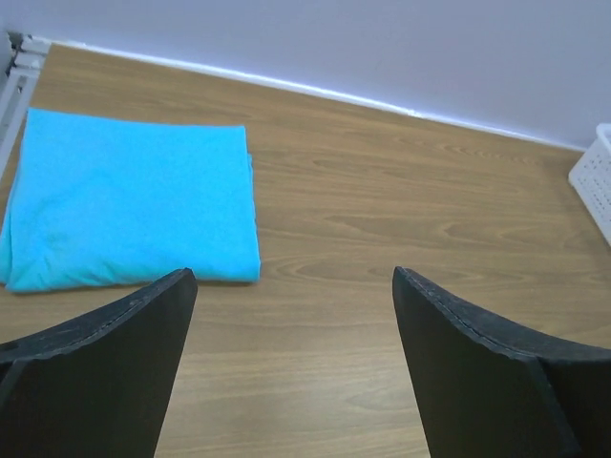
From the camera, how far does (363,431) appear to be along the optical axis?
37.5 centimetres

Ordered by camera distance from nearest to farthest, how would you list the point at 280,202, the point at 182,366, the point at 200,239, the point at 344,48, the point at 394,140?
the point at 182,366 → the point at 200,239 → the point at 280,202 → the point at 344,48 → the point at 394,140

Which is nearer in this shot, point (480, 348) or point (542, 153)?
point (480, 348)

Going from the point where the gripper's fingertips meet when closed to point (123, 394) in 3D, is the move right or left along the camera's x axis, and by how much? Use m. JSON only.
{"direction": "left", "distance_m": 0.041}

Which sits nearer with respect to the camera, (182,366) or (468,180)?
(182,366)

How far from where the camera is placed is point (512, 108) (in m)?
0.704

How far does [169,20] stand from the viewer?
496 mm

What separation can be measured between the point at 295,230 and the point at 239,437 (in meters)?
0.233

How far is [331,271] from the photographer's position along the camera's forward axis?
0.453 m

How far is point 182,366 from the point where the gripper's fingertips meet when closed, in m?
0.255

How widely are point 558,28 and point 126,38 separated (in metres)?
0.637

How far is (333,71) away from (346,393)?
0.472 m

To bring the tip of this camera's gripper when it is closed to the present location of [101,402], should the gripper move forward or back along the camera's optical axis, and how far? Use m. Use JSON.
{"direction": "back", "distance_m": 0.066}

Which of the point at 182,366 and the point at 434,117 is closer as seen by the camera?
the point at 182,366

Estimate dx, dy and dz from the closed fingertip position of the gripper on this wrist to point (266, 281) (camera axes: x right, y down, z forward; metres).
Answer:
(-0.040, 0.037, 0.270)

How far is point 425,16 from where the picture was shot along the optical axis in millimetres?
527

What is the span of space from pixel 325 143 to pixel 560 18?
396 millimetres

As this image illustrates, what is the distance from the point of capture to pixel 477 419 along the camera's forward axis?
0.257 ft

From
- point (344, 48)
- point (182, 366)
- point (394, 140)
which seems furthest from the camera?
point (394, 140)

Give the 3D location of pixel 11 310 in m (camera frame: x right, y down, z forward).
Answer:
(-0.263, 0.068, 0.328)

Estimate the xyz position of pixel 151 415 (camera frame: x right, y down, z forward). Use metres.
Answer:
(-0.046, 0.054, 0.110)

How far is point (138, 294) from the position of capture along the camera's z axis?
112mm

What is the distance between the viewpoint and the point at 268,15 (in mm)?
504

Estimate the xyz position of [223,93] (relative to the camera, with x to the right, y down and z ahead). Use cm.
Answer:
(-12.2, -20.4, 53.8)

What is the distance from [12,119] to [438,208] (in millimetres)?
562

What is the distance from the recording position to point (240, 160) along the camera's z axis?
1.500 feet

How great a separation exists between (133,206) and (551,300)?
582 millimetres
